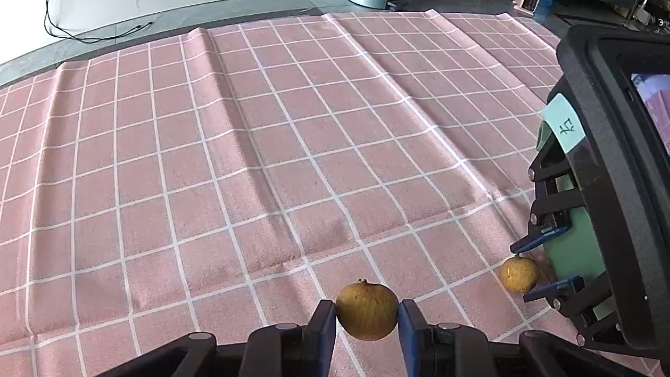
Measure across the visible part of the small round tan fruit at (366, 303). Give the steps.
Actual size ~ 2.5 cm
Opposite edges: (363, 340), (369, 282)
Apparent size = sqrt((369 - 363)**2 + (340 - 282)**2) = 58 px
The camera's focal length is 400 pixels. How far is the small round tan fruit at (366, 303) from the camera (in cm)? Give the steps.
Distance = focal length * actual size / apparent size = 400 * 2.5 / 58 = 17.2 cm
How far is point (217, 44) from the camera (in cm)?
39.0
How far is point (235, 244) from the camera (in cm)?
24.1
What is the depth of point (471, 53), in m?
0.477
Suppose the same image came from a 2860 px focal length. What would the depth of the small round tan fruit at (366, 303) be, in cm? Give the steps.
Distance = focal length * actual size / apparent size = 2860 * 2.5 / 58 = 123.3 cm
